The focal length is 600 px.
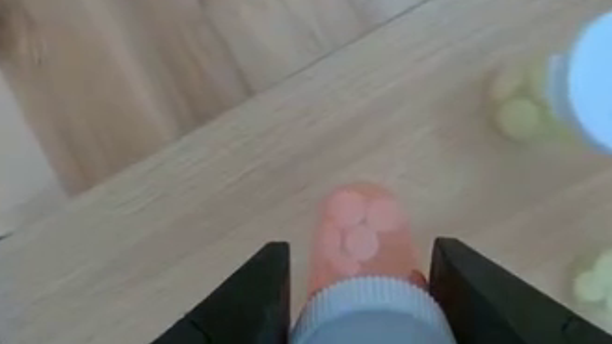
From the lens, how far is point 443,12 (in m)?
0.165

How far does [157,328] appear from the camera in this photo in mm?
171

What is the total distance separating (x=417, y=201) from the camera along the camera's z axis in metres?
0.168

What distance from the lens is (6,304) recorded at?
0.568ft

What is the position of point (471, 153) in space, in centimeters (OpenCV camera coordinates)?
(4.6, -0.5, 16.7)

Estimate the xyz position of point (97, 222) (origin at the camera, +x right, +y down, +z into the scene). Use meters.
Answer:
(-0.059, 0.014, 0.171)

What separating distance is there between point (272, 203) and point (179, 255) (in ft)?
0.099

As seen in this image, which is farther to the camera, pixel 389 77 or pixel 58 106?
pixel 58 106

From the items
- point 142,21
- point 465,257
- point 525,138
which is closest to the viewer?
point 465,257

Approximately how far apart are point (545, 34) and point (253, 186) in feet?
0.297

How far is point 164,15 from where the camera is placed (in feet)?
0.692

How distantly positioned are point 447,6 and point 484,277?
9.9cm

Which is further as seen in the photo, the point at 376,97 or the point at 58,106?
the point at 58,106

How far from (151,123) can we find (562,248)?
0.139 meters

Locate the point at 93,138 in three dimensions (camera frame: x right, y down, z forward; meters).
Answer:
(-0.076, -0.012, 0.214)

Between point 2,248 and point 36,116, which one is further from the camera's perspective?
point 36,116

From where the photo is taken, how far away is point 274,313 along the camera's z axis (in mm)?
82

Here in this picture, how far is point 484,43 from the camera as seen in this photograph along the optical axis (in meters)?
0.165

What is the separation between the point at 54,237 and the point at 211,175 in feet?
0.160

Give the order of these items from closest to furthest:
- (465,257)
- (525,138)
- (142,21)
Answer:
(465,257) → (525,138) → (142,21)

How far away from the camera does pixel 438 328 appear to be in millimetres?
85

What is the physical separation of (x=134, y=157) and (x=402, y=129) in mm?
99

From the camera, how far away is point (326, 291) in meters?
0.090
